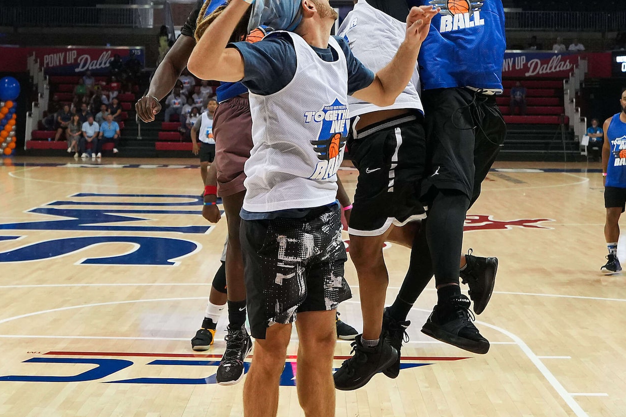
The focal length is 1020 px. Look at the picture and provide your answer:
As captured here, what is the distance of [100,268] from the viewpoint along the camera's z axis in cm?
998

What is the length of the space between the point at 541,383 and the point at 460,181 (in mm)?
2005

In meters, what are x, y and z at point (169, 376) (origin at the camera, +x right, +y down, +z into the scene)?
(-0.83, 0.96, 6.01)

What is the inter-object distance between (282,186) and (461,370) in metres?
2.90

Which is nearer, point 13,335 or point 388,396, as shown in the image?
point 388,396

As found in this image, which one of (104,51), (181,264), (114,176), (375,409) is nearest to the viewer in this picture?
(375,409)

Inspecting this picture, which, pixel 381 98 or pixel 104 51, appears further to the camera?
pixel 104 51

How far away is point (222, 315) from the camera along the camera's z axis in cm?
786

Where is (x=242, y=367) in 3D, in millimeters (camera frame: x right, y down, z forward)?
(-401, 892, 5880)

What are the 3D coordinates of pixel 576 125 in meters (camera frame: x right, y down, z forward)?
(7.93, -2.51, 30.80)

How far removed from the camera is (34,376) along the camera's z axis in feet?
19.6

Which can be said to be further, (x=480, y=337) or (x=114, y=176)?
(x=114, y=176)

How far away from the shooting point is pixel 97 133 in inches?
1108

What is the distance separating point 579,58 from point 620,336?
987 inches

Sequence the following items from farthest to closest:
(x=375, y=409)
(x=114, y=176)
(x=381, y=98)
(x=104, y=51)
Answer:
(x=104, y=51) > (x=114, y=176) > (x=375, y=409) > (x=381, y=98)

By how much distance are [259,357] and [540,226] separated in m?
10.7

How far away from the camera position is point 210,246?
11.7 metres

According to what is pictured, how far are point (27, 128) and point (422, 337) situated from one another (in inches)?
1056

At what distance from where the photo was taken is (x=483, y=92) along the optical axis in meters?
4.60

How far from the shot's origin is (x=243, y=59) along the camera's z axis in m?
3.41

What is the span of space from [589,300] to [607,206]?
165 centimetres

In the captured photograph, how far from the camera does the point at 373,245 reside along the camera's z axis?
4.52 meters

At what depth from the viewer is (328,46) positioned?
12.5 ft
